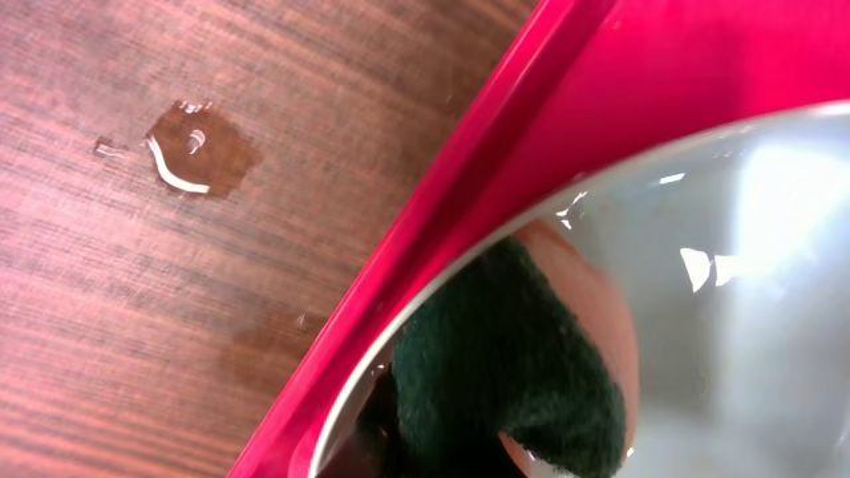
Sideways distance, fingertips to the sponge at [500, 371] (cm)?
1.3 to the right
